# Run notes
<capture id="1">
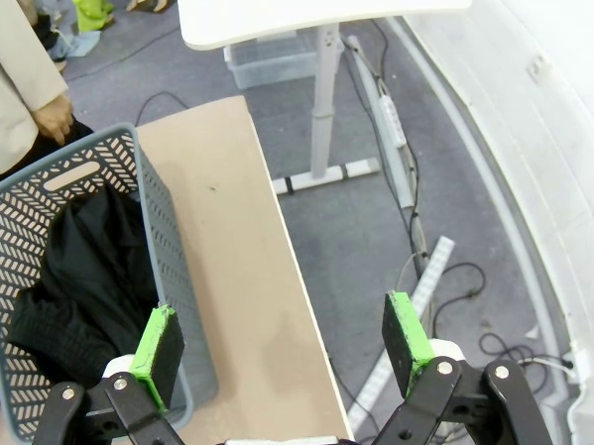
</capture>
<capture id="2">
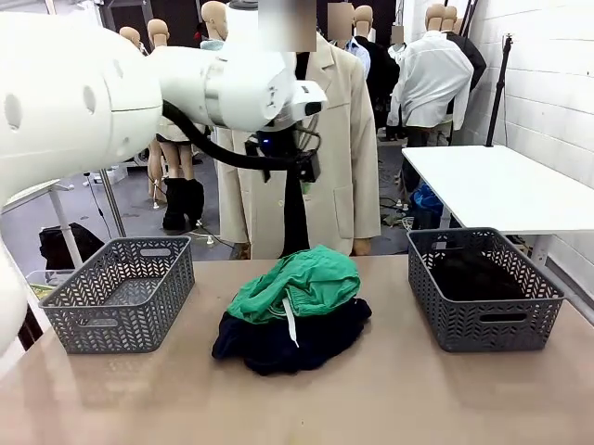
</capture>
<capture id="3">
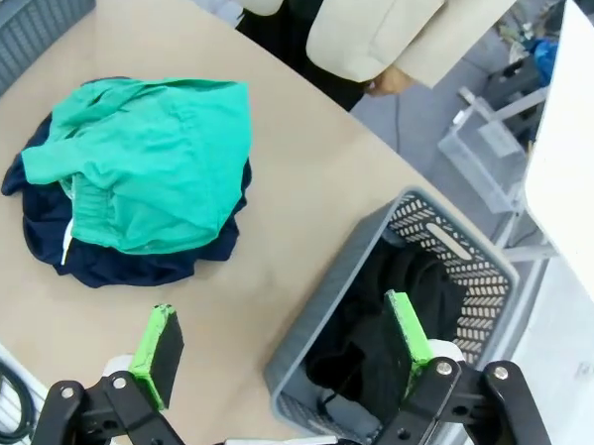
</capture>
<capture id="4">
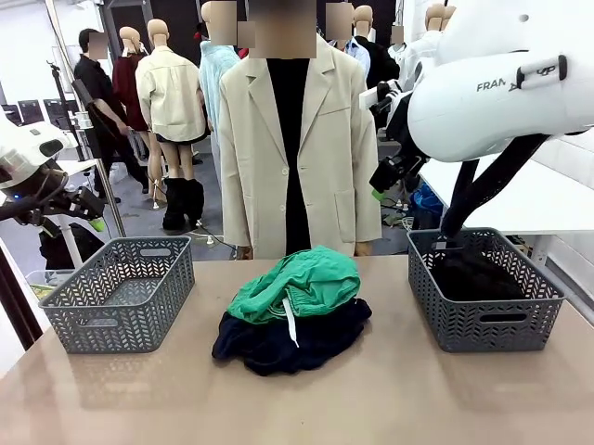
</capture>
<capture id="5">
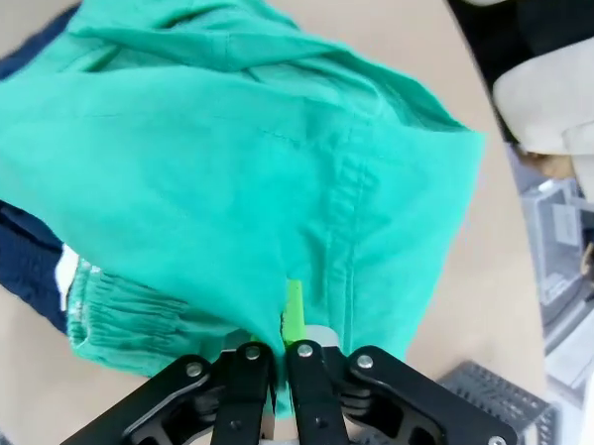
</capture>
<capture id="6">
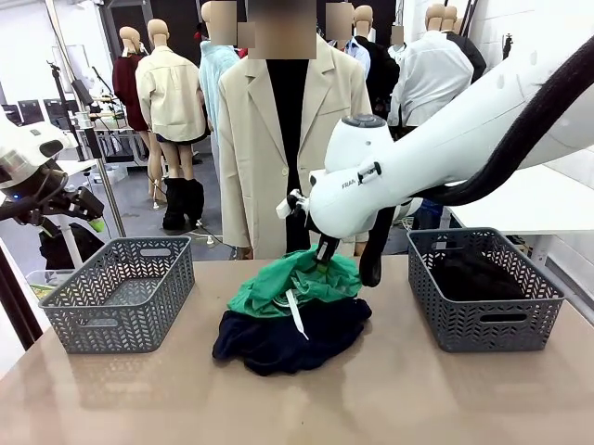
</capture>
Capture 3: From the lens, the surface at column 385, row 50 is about 60.1 centimeters away.
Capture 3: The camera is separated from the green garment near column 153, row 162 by 32.9 centimeters.
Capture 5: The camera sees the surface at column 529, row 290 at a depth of 35.4 centimeters.
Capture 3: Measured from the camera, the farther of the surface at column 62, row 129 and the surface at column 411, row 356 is the surface at column 62, row 129.
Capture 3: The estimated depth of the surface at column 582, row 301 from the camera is 132.6 centimeters.
